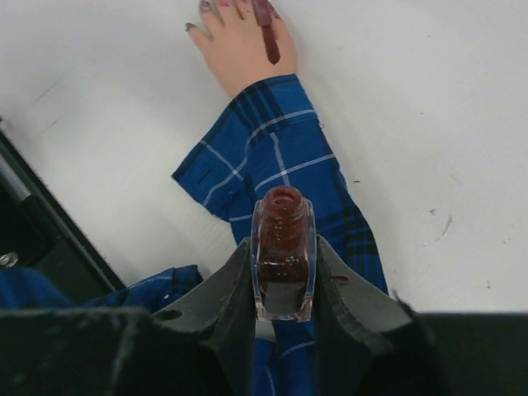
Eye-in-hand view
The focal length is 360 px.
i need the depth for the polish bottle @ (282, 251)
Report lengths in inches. The depth is 4.3 inches.
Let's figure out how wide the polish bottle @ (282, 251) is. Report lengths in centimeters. That'd be about 2.0 centimeters.
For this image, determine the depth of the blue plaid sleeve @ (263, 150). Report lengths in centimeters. Roughly 28.5 centimeters.
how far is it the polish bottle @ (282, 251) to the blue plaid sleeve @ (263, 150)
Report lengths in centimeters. It comes to 18.6 centimeters.
